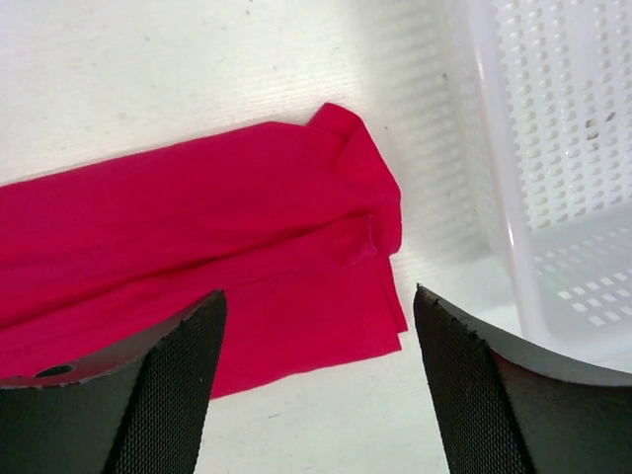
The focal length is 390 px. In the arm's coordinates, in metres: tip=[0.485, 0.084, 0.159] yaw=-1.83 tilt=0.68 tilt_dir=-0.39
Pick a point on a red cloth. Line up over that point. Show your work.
Red cloth: at (277, 214)
Going straight down, the gripper lands at: (303, 233)
Gap right in the image ≈ -0.017 m
Gap up in the image ≈ 0.013 m
Image right, in the arm's axes = (cos(yaw), sin(yaw)) = (cos(-1.83), sin(-1.83)) = (-0.256, -0.967)
Image up, in the arm's axes = (-sin(yaw), cos(yaw)) = (0.967, -0.256)
Move = gap right × image right + gap up × image up = -0.017 × (-0.256, -0.967) + 0.013 × (0.967, -0.256) = (0.017, 0.013) m
New position = tip + move = (0.485, 0.084) + (0.017, 0.013) = (0.502, 0.097) m
Distance to move = √(0.017² + 0.013²) = 0.021 m
Lined up to begin with (within 0.02 m)? 0.021 ≥ 0.02, so no
